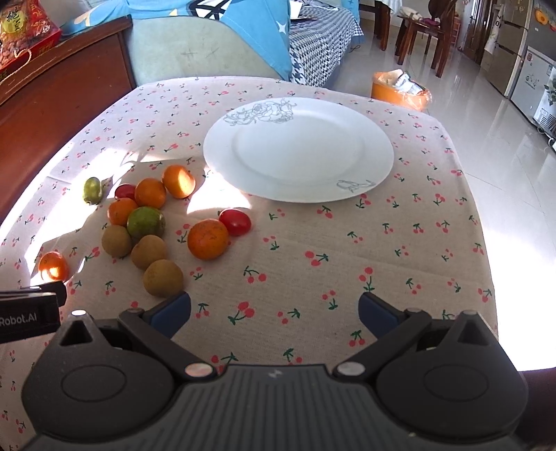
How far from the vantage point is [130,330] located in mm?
71

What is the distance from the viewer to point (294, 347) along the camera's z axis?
0.16 meters

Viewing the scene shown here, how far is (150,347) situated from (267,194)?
168 mm

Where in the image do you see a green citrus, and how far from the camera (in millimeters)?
(145,222), 190 millimeters

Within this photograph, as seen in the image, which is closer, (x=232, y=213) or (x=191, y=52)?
(x=232, y=213)

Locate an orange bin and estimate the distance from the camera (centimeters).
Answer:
(398, 95), 61.7 centimeters

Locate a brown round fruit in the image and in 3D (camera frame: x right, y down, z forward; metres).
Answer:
[163, 278], at (-0.076, 0.031, 0.166)

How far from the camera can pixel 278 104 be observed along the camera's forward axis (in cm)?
32.1

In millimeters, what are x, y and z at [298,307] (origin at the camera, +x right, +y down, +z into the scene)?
(17, 50, 172)

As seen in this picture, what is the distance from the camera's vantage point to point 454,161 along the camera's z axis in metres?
0.27

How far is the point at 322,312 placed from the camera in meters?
0.17

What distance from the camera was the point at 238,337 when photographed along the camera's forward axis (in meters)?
0.16

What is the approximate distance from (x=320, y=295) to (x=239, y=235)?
0.260ft

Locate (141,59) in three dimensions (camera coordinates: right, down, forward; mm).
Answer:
(-268, -356, 385)

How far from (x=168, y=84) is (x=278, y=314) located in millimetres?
472

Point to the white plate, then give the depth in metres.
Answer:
[378, 152], 0.253 metres

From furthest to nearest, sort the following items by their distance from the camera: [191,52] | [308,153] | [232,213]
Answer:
[191,52] > [308,153] > [232,213]

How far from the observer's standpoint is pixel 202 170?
0.26 m

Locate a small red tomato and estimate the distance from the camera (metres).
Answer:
(125, 191), 0.222 metres

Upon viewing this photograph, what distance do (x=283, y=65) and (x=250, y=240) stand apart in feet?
1.11

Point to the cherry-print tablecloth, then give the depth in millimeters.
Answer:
[312, 250], 199 millimeters

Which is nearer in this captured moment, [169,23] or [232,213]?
[232,213]

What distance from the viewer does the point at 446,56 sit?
1.33 m
